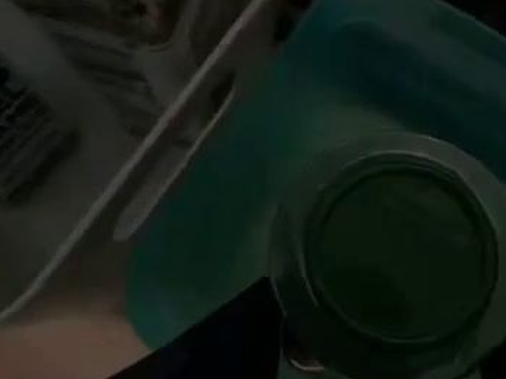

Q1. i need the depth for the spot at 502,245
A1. Approx. 7.6 centimeters

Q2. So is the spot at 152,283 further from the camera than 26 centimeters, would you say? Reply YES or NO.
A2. NO

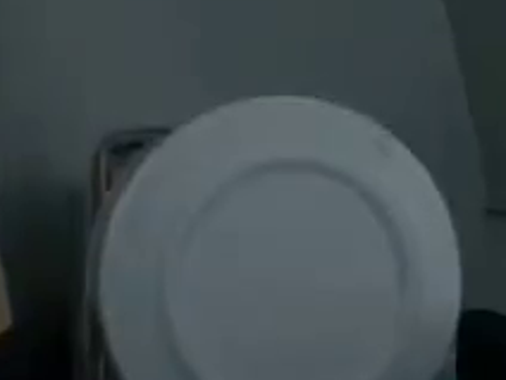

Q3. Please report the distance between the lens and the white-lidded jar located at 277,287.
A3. Approx. 9.2 centimeters

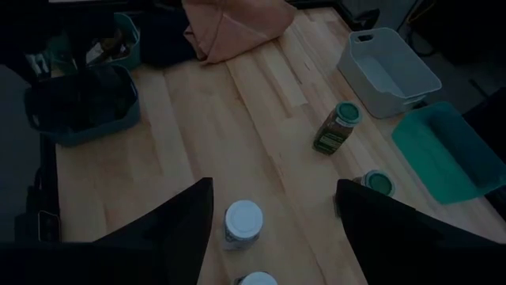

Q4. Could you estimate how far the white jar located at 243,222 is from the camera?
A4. Approx. 30.1 centimeters

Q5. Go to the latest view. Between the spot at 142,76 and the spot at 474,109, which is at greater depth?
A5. The spot at 474,109

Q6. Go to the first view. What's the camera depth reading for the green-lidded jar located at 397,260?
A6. Approx. 7.7 centimeters

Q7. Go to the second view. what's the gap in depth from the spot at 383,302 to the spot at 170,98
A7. Approx. 10.5 centimeters

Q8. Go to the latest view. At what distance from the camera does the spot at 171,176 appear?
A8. Approx. 42.4 centimeters

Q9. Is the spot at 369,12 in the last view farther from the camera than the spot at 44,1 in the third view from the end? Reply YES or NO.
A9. YES

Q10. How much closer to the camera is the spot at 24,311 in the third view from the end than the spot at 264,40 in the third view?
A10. 49.8 centimeters

